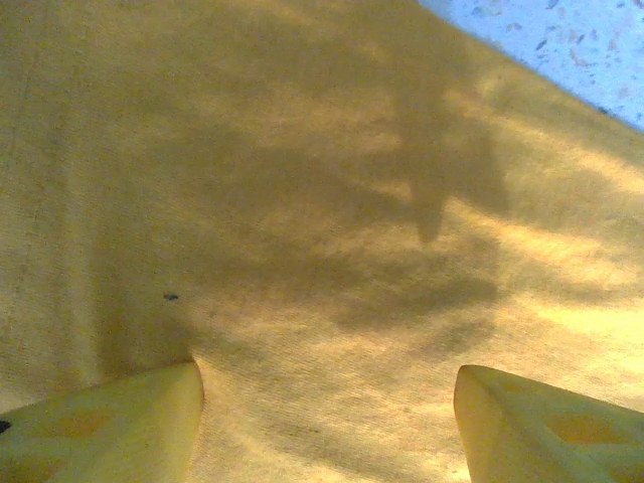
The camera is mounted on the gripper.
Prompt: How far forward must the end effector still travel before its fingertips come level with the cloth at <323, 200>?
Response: approx. 1.6 cm

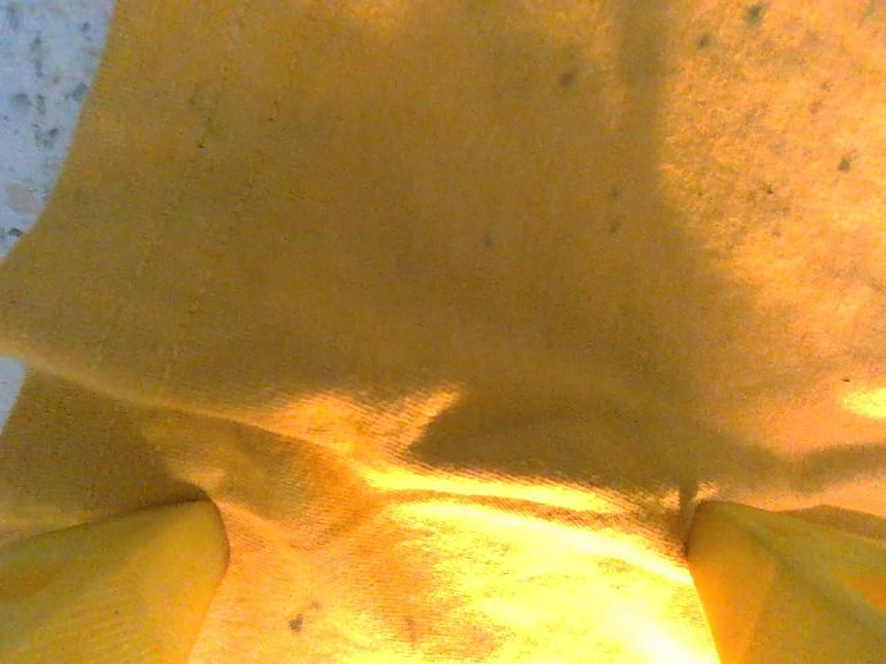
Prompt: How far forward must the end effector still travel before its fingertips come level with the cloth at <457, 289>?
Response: approx. 1.2 cm

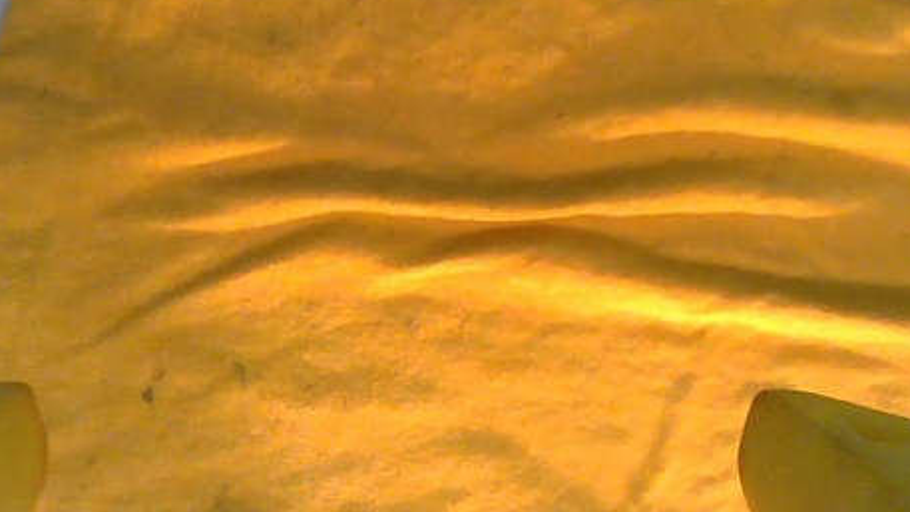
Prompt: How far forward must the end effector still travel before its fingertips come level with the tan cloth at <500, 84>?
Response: approx. 11.2 cm

